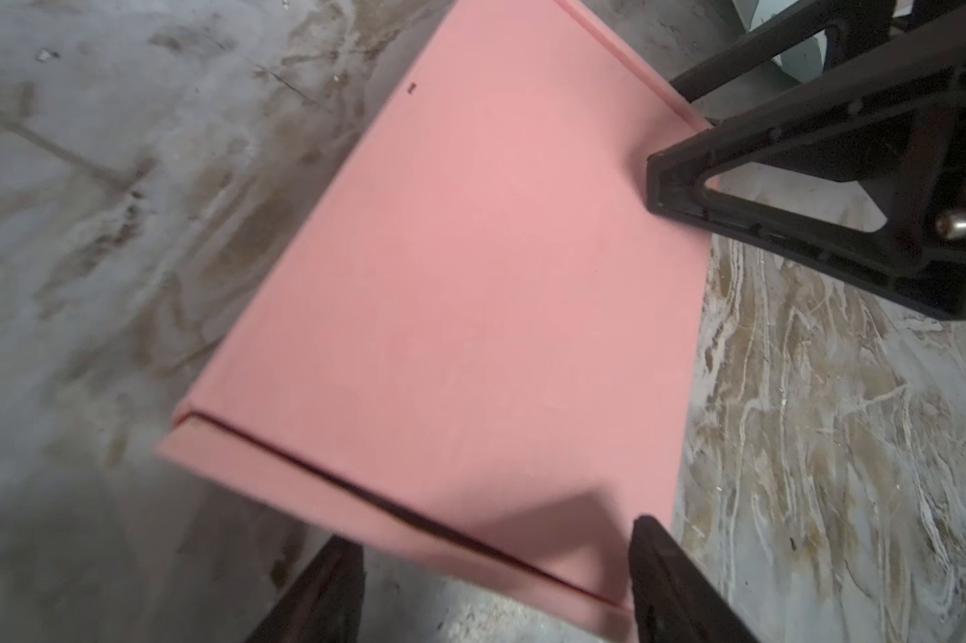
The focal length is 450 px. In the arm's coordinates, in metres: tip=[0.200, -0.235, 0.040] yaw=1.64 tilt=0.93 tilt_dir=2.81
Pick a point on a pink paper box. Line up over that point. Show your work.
Pink paper box: pixel (439, 394)
Spot straight below the gripper: (492, 554)
Error right in the picture ≈ -0.017 m
Error up in the picture ≈ 0.028 m
Picture right, in the arm's axes = (cos(yaw), sin(yaw)) = (cos(1.64), sin(1.64)) = (-0.069, 0.998)
Picture up, in the arm's axes = (-sin(yaw), cos(yaw)) = (-0.998, -0.069)
Move = error right * picture right + error up * picture up = -0.017 * (-0.069, 0.998) + 0.028 * (-0.998, -0.069) = (-0.027, -0.019) m
Target = tip + move = (0.200, -0.235) + (-0.027, -0.019) = (0.173, -0.254) m
Length of the move = sqrt((-0.027)^2 + (-0.019)^2) = 0.033 m
Lined up to begin with (within 0.02 m)? 0.033 >= 0.02, so no
